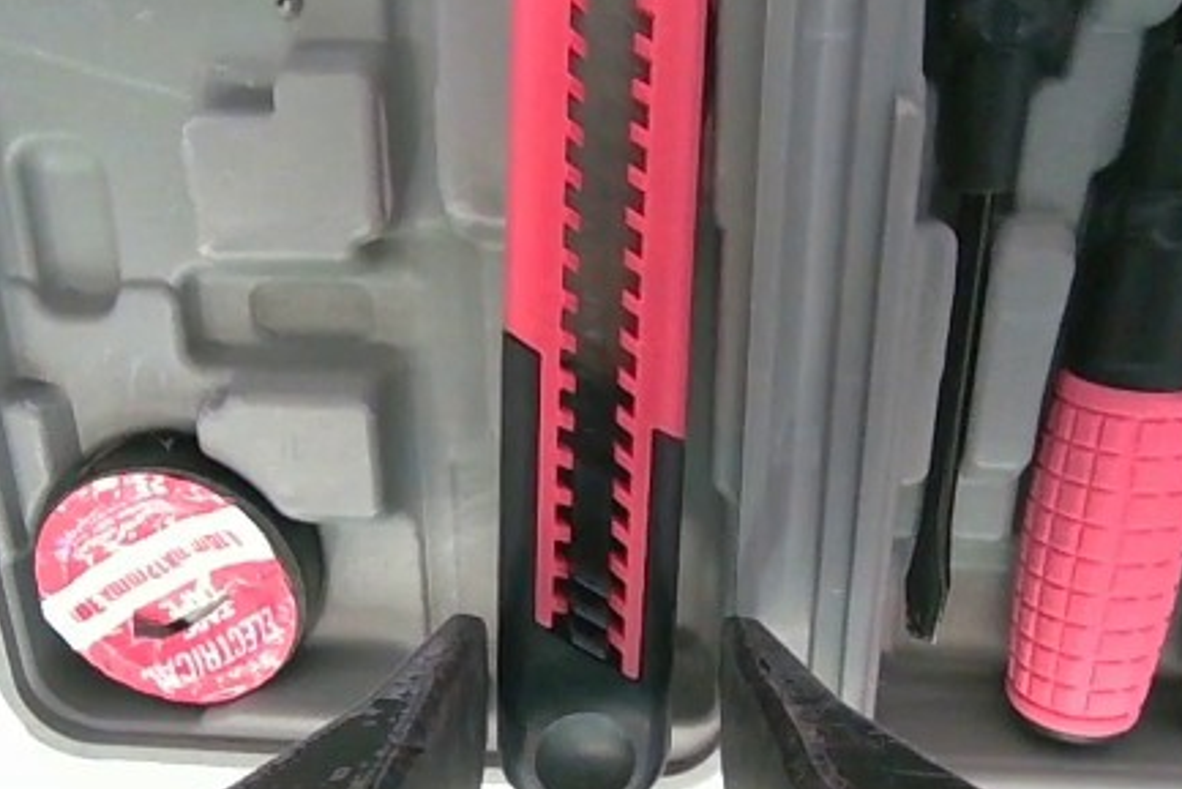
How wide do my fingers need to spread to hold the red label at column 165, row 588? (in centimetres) Around 4.2 cm, I'd say.
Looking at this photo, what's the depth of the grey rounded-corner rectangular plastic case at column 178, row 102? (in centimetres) It's about 14.7 cm away.
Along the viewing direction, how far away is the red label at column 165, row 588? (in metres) Close to 0.168 m.
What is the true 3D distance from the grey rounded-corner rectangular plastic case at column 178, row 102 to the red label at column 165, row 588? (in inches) Close to 2.9 in.
